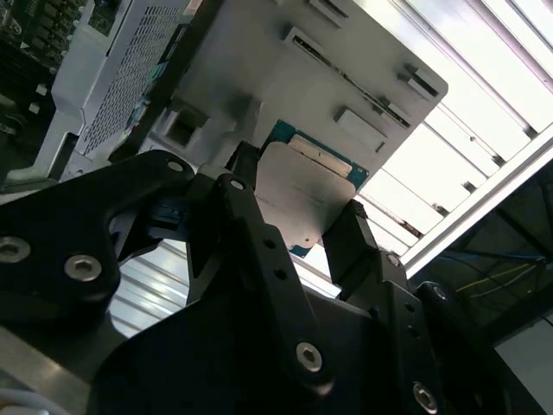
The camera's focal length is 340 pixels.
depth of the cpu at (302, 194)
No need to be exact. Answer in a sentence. In this image, the depth of the cpu at (302, 194) is roughly 15 cm.
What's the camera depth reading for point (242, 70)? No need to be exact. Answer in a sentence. Point (242, 70) lies at roughly 32 cm from the camera.
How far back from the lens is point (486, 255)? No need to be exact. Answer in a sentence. The depth at point (486, 255) is 123 cm.
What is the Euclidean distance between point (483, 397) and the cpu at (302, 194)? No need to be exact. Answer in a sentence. Point (483, 397) and the cpu at (302, 194) sit about 9 cm from each other.
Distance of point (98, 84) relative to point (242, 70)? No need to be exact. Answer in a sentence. A straight line from point (242, 70) to point (98, 84) would be 17 cm long.
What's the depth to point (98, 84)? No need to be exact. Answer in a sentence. Point (98, 84) has a depth from the camera of 18 cm.
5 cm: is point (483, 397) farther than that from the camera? yes
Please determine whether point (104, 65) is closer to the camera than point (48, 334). no
